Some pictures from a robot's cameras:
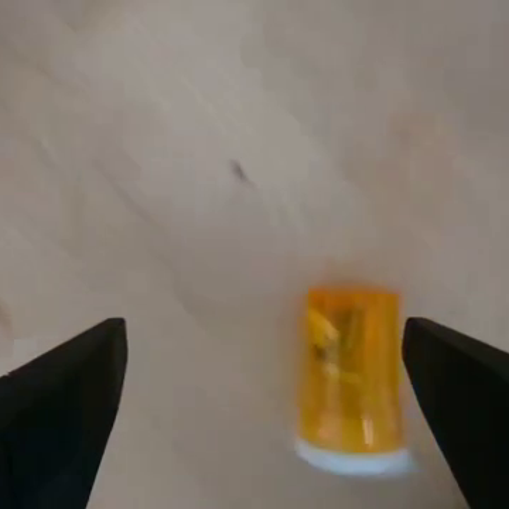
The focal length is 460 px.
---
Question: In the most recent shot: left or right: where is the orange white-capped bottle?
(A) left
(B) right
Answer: (B) right

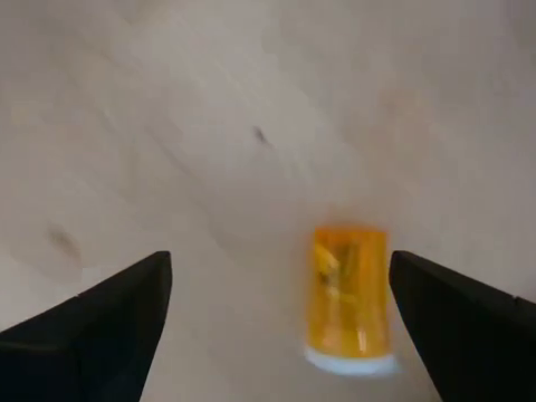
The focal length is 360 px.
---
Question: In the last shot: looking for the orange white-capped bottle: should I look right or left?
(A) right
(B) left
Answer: (A) right

